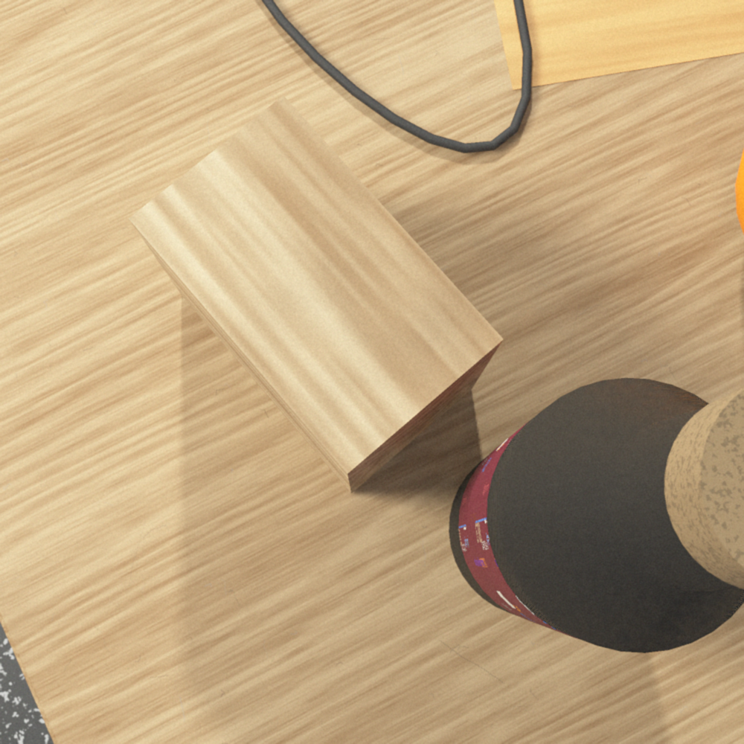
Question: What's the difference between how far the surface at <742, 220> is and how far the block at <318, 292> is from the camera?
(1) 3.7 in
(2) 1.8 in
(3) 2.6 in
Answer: (3) 2.6 in

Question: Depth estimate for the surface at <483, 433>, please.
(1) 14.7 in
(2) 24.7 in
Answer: (1) 14.7 in

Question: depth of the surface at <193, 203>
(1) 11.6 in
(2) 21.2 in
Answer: (1) 11.6 in

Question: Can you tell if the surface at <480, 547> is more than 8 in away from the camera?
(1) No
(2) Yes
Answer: (2) Yes

